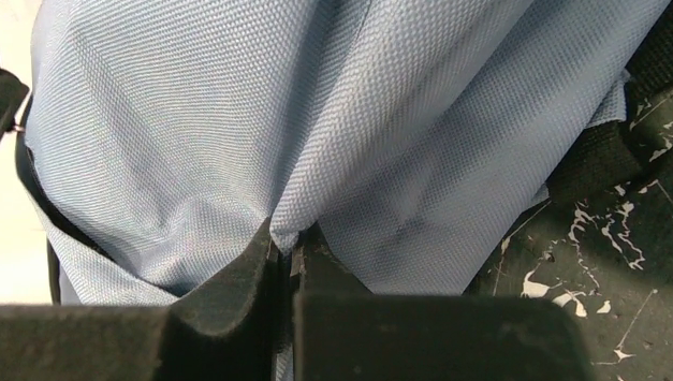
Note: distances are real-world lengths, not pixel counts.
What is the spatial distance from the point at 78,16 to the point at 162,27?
3.3 cm

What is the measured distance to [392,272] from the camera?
0.162 metres

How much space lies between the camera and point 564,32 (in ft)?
0.435

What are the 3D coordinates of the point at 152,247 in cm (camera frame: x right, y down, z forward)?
(-6.7, 2.1, 16.7)

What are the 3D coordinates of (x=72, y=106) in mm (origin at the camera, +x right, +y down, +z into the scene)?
(-87, -28, 148)

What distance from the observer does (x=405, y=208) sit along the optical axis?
152 mm

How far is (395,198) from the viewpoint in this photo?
0.148 meters

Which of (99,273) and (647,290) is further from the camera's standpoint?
(99,273)

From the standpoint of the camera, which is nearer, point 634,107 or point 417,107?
point 417,107

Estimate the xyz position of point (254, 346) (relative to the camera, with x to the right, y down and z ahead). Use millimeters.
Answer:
(-11, 21, 63)

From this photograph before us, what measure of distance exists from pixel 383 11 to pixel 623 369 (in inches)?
5.93

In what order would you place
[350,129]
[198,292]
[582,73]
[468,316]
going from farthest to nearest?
[582,73]
[350,129]
[198,292]
[468,316]

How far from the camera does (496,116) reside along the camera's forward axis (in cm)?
14.1

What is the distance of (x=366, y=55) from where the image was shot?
9.9 centimetres

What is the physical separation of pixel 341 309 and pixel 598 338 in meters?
0.171

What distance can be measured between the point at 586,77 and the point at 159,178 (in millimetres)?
136

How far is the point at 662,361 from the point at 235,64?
0.163 meters

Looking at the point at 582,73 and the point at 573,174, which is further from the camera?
the point at 573,174

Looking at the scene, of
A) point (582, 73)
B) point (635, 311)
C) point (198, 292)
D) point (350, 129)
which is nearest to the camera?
point (198, 292)

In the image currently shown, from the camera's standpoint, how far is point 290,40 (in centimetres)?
10.5

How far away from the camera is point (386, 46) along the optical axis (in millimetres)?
97

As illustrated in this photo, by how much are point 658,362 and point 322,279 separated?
0.438 ft

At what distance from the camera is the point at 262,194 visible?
132 mm
